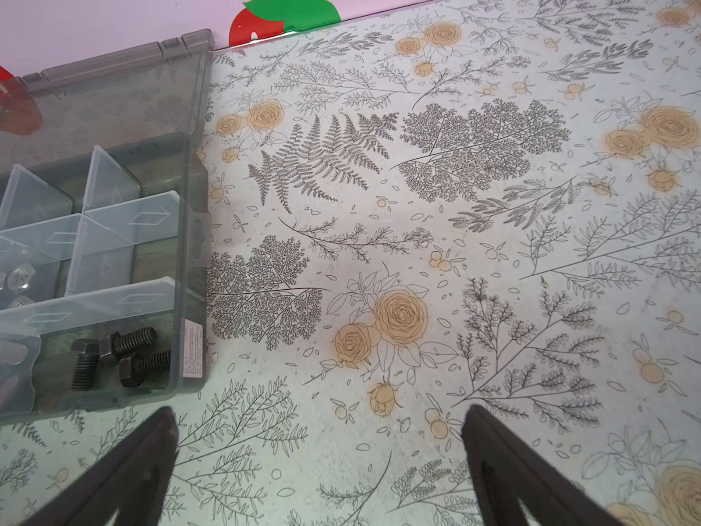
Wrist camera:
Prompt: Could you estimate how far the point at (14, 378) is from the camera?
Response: 203 mm

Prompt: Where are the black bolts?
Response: In the plastic compartment box

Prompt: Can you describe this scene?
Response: A surface covered with a white sheet printed with dark leafy sprigs and yellowish-orange flowers fills most of the view. An open, clear grey plastic box with dividers sits on the left, holding some small hardware. Two dark, blurry gripper fingers reach in from the bottom, and something pink with red and green shapes is at the top.

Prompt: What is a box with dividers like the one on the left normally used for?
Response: It is used to store and sort small parts in separate sections.

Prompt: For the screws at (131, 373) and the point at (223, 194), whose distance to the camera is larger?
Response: the point at (223, 194)

